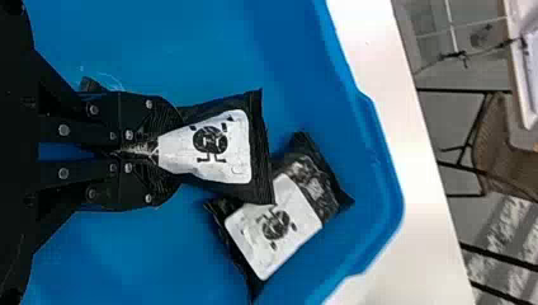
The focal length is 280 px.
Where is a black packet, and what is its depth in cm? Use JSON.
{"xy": [279, 225], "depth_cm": 21.4}
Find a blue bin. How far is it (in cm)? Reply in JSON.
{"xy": [193, 52], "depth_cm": 21.2}
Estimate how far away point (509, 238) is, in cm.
267.7
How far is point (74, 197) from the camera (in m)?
0.126
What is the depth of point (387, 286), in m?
0.366
